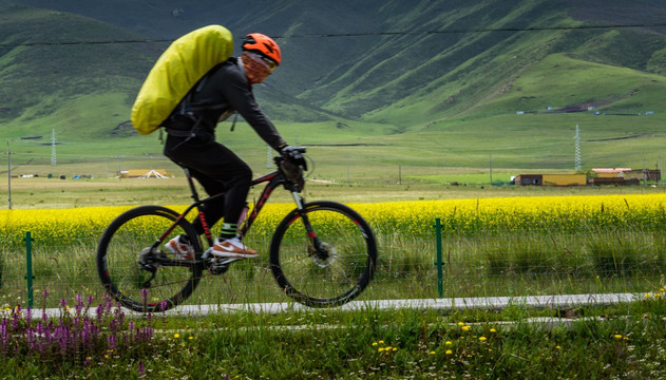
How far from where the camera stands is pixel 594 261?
10242mm

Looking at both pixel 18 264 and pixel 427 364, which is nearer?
pixel 427 364

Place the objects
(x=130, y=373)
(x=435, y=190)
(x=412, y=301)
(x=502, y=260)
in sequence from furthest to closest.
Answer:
(x=435, y=190) → (x=502, y=260) → (x=412, y=301) → (x=130, y=373)

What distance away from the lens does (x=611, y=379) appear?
5.20 meters

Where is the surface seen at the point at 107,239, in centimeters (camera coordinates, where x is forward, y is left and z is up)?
(622, 185, -40)

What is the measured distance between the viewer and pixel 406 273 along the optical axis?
10.1 m

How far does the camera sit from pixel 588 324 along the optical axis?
5910 mm

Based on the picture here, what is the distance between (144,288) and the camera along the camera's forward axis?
6.22m

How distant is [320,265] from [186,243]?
111 centimetres

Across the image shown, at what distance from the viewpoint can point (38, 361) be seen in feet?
18.0

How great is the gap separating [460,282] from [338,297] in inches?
93.6

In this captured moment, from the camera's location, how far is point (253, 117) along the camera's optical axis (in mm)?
5734

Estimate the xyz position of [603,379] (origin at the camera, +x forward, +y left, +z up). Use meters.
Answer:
(5.24, -1.87, -1.31)

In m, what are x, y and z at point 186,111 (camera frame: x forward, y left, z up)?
(5.85, 1.13, 0.61)

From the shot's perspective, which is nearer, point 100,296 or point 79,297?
point 79,297

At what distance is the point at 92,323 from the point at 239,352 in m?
1.17

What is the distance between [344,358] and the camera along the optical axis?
5.48 m

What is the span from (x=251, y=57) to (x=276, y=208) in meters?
11.9

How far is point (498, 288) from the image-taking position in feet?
27.1

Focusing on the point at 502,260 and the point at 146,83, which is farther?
the point at 502,260

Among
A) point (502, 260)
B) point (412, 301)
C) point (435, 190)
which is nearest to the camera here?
point (412, 301)

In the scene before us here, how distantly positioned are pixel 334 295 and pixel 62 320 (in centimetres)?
217

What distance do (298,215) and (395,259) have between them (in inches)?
151
